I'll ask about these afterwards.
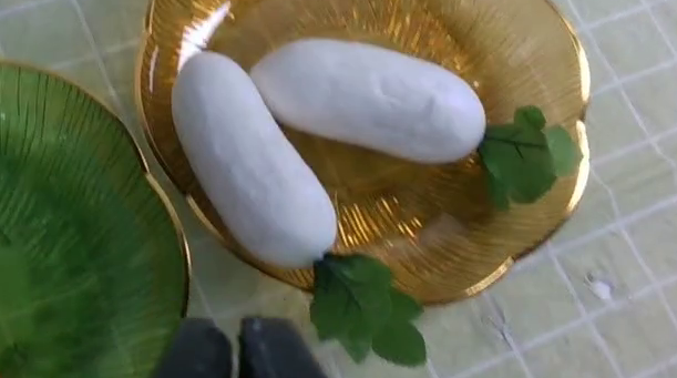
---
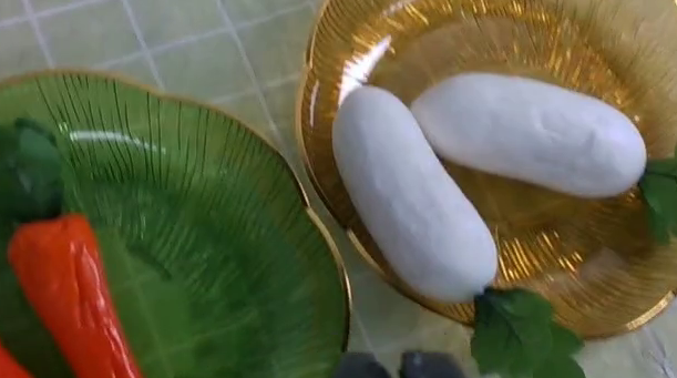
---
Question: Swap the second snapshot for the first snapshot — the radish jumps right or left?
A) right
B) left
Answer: B) left

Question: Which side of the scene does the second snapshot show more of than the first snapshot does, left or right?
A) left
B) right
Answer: A) left

